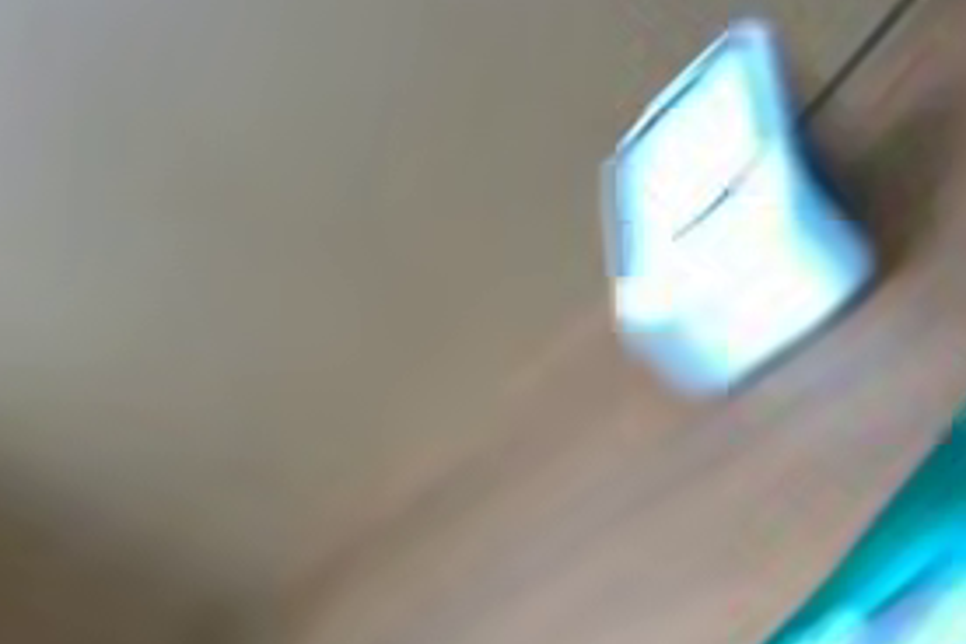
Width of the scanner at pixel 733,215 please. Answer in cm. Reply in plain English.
Measured across, the scanner at pixel 733,215 comes to 10.5 cm.
